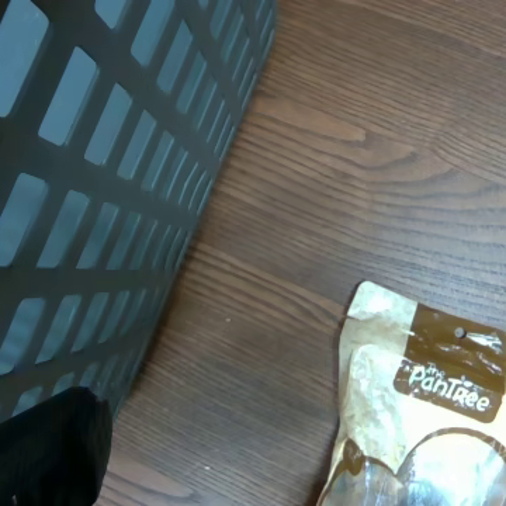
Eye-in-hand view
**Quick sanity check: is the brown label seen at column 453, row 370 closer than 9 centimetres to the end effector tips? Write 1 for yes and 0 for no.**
0

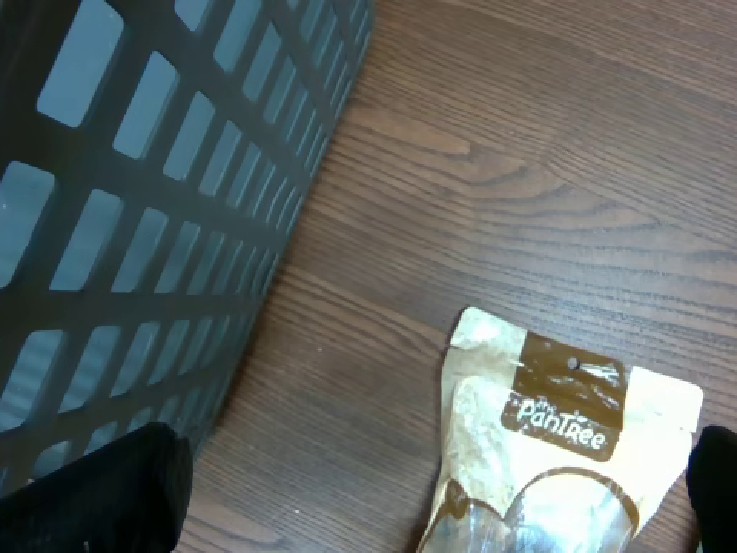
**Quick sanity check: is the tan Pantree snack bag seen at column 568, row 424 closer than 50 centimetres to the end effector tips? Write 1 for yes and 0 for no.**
1

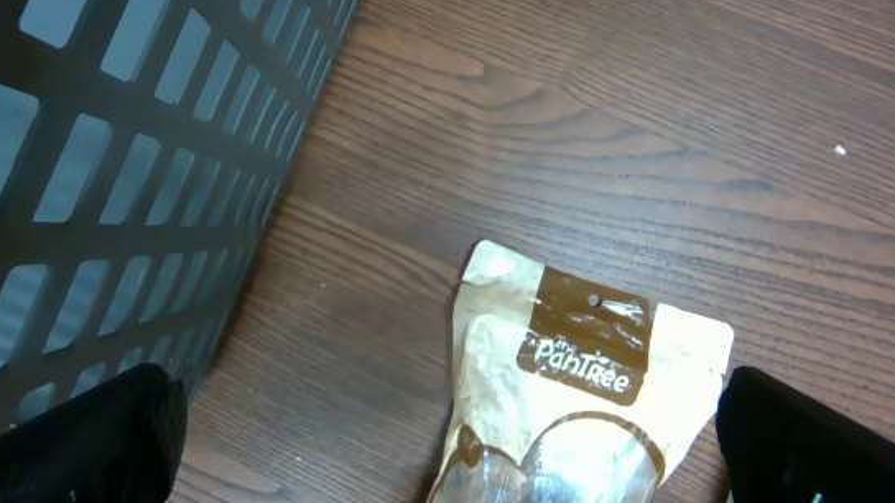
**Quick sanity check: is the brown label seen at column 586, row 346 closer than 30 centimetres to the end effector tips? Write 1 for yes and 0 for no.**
1

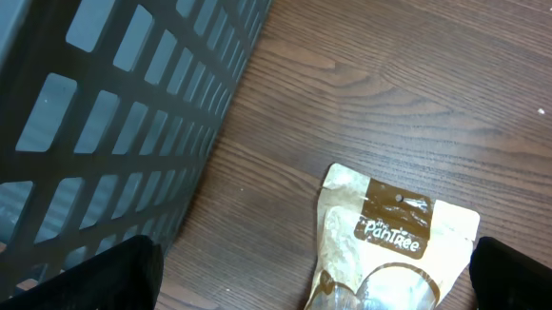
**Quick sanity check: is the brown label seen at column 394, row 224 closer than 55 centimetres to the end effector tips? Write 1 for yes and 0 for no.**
1

